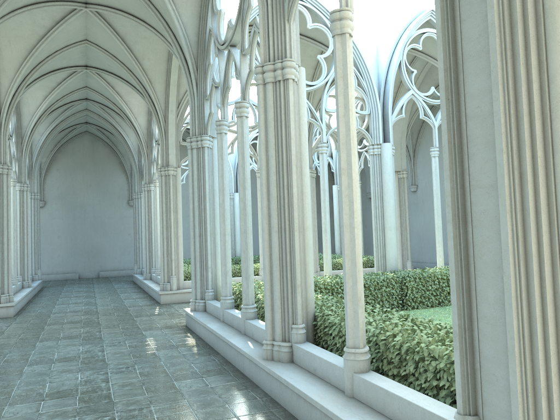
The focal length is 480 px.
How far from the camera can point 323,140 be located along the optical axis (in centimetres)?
1159

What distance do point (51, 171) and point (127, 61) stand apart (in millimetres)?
13465

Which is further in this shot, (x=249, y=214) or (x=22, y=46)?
(x=22, y=46)

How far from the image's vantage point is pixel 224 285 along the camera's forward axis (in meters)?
8.86

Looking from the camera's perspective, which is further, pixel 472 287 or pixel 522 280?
pixel 472 287

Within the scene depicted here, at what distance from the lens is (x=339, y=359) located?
501 cm

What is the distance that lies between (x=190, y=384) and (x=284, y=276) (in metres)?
1.92

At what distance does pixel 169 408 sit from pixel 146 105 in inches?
581

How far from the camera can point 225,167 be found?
896cm

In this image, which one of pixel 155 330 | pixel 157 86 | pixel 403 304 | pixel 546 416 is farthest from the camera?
pixel 157 86

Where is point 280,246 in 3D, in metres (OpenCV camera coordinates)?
(0.01, 0.46, 6.01)

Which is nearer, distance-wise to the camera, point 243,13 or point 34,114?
point 243,13

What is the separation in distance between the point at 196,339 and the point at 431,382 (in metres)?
5.75

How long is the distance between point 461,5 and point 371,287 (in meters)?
8.31

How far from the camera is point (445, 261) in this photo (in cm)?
2182

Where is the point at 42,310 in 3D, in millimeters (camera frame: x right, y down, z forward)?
(-6721, 2854, 13717)

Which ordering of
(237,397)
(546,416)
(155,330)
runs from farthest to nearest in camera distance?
1. (155,330)
2. (237,397)
3. (546,416)

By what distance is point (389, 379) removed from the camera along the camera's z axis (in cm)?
428

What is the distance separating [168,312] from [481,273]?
10.8 m

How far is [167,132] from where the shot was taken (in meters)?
14.7

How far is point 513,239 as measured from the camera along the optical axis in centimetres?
250

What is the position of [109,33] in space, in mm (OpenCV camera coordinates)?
(-4642, -4791, 13173)

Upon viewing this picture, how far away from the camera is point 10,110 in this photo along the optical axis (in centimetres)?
1337
